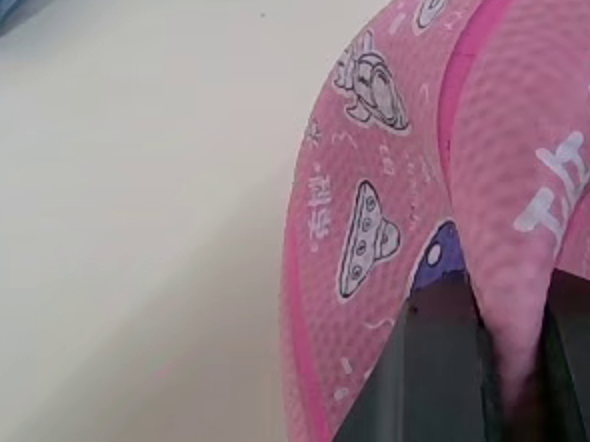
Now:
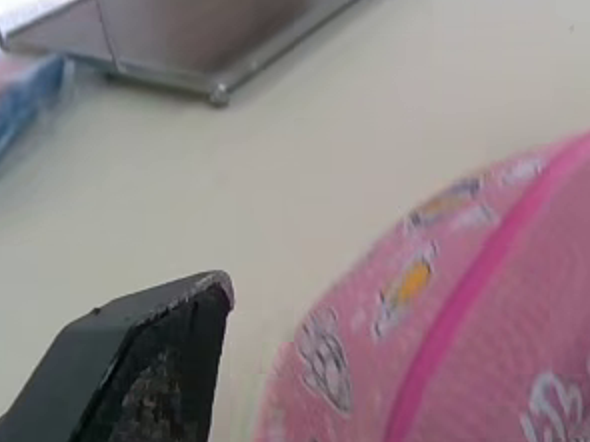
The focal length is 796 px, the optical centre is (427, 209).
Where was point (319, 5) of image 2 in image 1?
out of view
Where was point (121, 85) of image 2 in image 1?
out of view
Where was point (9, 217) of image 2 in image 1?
[43, 48]
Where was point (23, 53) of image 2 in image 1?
out of view
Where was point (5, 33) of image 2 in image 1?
out of view
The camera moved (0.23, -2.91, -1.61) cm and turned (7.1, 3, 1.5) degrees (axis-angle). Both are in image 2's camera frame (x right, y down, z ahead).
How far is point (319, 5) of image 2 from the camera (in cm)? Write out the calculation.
Same point in image 1: out of view, so can't triangulate
Depth: about 56.1 cm
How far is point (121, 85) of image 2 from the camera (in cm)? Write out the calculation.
Same point in image 1: out of view, so can't triangulate
Depth: about 51.3 cm
